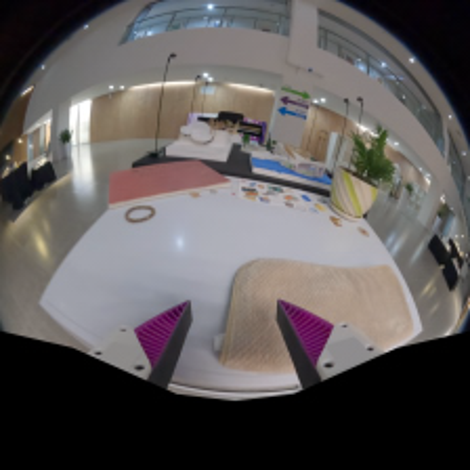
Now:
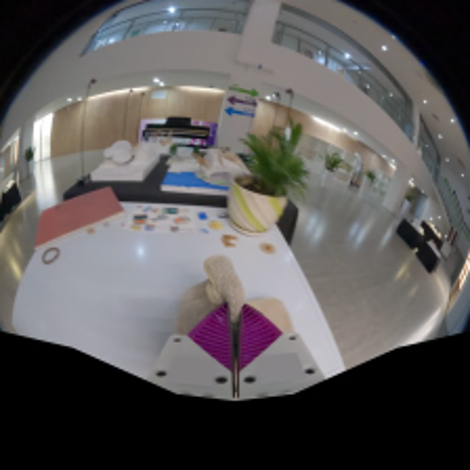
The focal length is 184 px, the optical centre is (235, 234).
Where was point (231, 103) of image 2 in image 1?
[284, 104]
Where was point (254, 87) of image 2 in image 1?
[306, 89]
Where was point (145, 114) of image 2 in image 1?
[193, 108]
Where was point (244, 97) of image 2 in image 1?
[296, 99]
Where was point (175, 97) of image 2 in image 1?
[223, 94]
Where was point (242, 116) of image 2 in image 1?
[294, 117]
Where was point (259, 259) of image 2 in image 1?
[361, 239]
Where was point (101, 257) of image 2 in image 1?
[223, 219]
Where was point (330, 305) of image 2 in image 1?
hidden
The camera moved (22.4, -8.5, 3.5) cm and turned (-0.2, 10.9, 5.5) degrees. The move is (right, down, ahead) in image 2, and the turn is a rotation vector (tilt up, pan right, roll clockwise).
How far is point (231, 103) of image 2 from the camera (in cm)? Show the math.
In image 1: (284, 104)
Lens distortion: too large to triangulate
Estimated depth ≈ 279.8 cm
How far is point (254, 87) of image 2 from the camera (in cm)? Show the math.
In image 1: (306, 89)
Lens distortion: too large to triangulate
Estimated depth ≈ 261.1 cm
